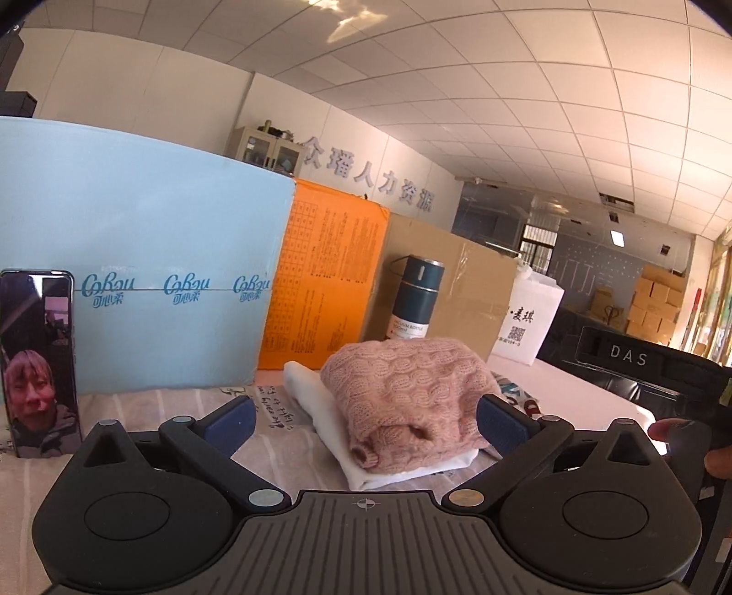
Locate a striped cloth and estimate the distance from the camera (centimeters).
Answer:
(137,403), 27.5 centimeters

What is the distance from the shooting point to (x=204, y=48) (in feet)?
8.322

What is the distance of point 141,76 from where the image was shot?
2376 millimetres

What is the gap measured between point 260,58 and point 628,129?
12.431 ft

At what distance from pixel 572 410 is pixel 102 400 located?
2.794ft

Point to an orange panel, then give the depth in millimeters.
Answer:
[325, 279], 526 millimeters

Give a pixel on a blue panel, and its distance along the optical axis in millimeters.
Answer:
(137,284), 271 millimeters

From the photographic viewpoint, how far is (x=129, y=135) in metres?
0.213

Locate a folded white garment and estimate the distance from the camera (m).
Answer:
(320, 408), 0.348 m

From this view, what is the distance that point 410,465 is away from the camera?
308mm

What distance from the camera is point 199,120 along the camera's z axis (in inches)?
120.90

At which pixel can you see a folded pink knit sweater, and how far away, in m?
[407,398], 0.332 m

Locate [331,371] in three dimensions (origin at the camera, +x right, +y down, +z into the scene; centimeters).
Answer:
(-3.5, 5.5, 32.9)

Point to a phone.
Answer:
[39, 362]

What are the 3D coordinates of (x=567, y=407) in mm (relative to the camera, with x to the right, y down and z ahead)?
(464, 214, 678)

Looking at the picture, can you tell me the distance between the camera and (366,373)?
33.0 centimetres

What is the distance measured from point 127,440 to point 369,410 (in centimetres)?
23.4

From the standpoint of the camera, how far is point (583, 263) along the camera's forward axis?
5.659 metres

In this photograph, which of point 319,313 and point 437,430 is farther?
point 319,313

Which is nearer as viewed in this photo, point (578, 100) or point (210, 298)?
point (210, 298)

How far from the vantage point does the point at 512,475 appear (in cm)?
6.8

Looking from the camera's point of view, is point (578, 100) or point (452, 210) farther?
point (452, 210)

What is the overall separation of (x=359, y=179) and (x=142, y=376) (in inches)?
194.92
